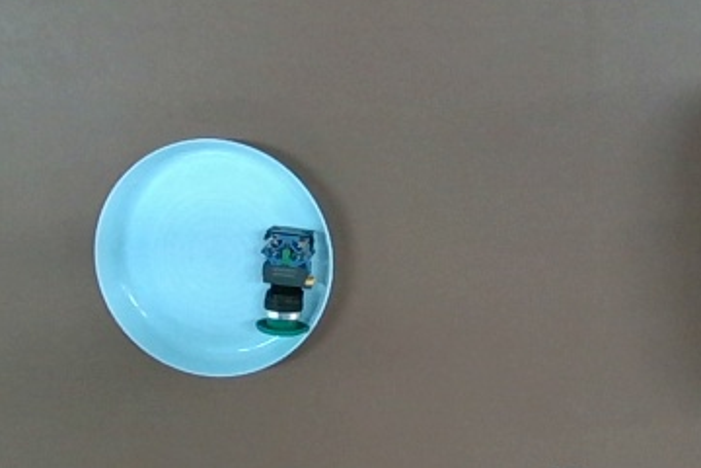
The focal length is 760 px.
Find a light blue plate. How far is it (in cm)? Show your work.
Pixel: (187, 217)
Edges: (96, 257), (332, 257)
Apparent size = 332 - 96 = 236 px
True size: about 18.2 cm
Depth = focal length * true size / apparent size = 760 * 18.2 / 236 = 58.6 cm
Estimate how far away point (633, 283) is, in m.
0.566
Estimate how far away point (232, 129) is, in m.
0.576
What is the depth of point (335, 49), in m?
0.560
